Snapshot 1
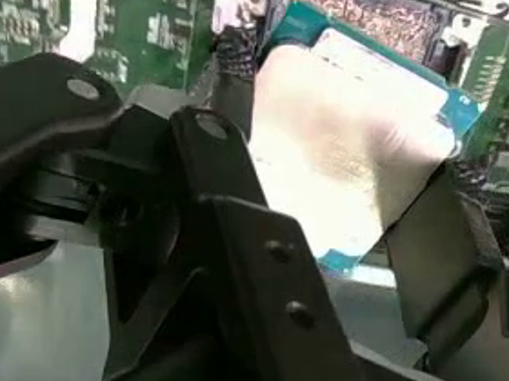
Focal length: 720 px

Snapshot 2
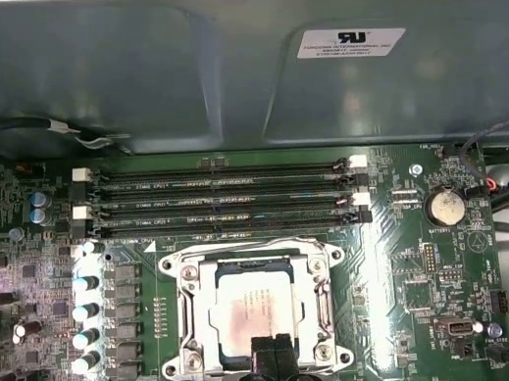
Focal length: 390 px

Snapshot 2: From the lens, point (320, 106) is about 6.8 inches away.
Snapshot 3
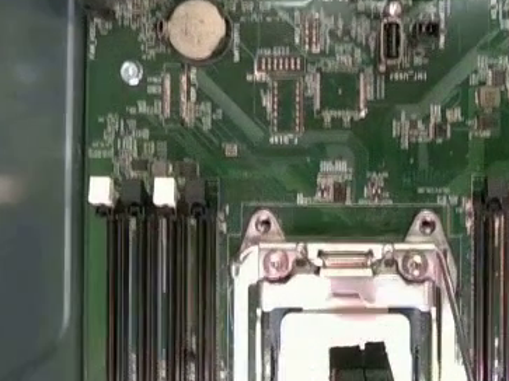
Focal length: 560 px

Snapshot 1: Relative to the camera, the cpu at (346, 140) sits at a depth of 5.7 inches.
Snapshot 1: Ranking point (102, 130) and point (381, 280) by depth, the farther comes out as point (381, 280).
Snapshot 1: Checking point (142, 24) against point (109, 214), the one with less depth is point (109, 214).
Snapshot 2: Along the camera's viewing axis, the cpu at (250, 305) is 8.0 inches out.
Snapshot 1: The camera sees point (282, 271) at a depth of 3.3 inches.
